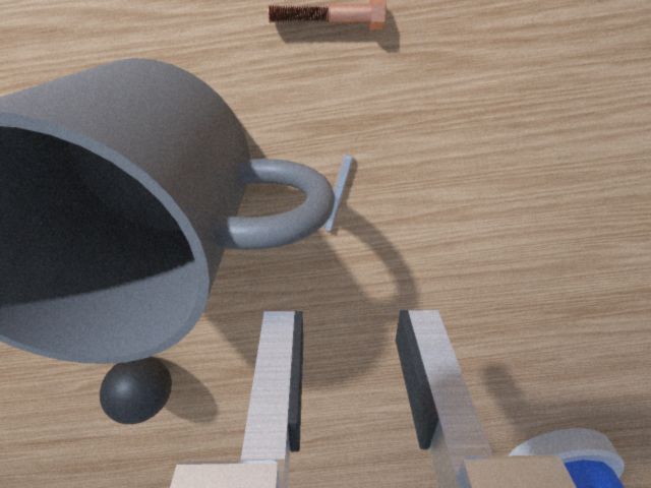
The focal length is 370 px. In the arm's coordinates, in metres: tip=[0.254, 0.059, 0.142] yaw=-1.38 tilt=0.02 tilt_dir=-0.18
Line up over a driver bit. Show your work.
Driver bit: at (340, 187)
Spot straight below the gripper: (336, 201)
Gap right in the picture ≈ 0.002 m
Gap up in the picture ≈ 0.008 m
Picture right, in the arm's axes = (cos(yaw), sin(yaw)) = (cos(-1.38), sin(-1.38)) = (0.190, -0.982)
Picture up, in the arm's axes = (-sin(yaw), cos(yaw)) = (0.982, 0.190)
Move = gap right · picture right + gap up · picture up = 0.002 · (0.190, -0.982) + 0.008 · (0.982, 0.190) = (0.008, 0.000) m
New position = tip + move = (0.254, 0.059) + (0.008, 0.000) = (0.262, 0.059) m
Distance to move = √(0.008² + 0.000²) = 0.008 m
Already lined up (within 0.02 m)? 0.008 < 0.02, so yes
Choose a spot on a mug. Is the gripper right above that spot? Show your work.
Mug: at (108, 230)
Spot straight below the gripper: (336, 201)
Gap right in the picture ≈ -0.105 m
Gap up in the picture ≈ -0.007 m
Picture right, in the arm's axes = (cos(yaw), sin(yaw)) = (cos(-1.38), sin(-1.38)) = (0.190, -0.982)
Picture up, in the arm's axes = (-sin(yaw), cos(yaw)) = (0.982, 0.190)
Move = gap right · picture right + gap up · picture up = -0.105 · (0.190, -0.982) + (-0.007) · (0.982, 0.190) = (-0.027, 0.102) m
New position = tip + move = (0.254, 0.059) + (-0.027, 0.102) = (0.227, 0.161) m
Distance to move = √((-0.027)² + 0.102²) = 0.106 m
Lined up (within 0.02 m)? 0.106 ≥ 0.02, so no
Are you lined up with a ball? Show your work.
Ball: at (135, 390)
Spot straight below the gripper: (336, 201)
Gap right in the picture ≈ -0.113 m
Gap up in the picture ≈ -0.105 m
Picture right, in the arm's axes = (cos(yaw), sin(yaw)) = (cos(-1.38), sin(-1.38)) = (0.190, -0.982)
Picture up, in the arm's axes = (-sin(yaw), cos(yaw)) = (0.982, 0.190)
Move = gap right · picture right + gap up · picture up = -0.113 · (0.190, -0.982) + (-0.105) · (0.982, 0.190) = (-0.125, 0.091) m
New position = tip + move = (0.254, 0.059) + (-0.125, 0.091) = (0.129, 0.150) m
Distance to move = √((-0.125)² + 0.091²) = 0.155 m
Lined up (within 0.02 m)? 0.155 ≥ 0.02, so no
